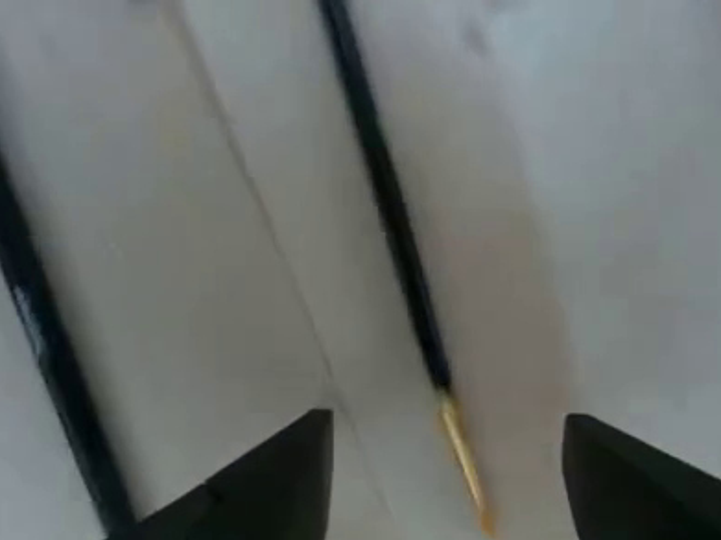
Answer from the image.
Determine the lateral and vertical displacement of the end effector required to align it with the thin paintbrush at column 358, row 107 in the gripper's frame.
Left: 1.6 cm, then up: 5.6 cm.
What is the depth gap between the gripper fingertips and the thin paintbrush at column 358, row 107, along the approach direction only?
About 0.6 cm.
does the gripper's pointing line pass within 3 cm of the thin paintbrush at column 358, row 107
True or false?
False.
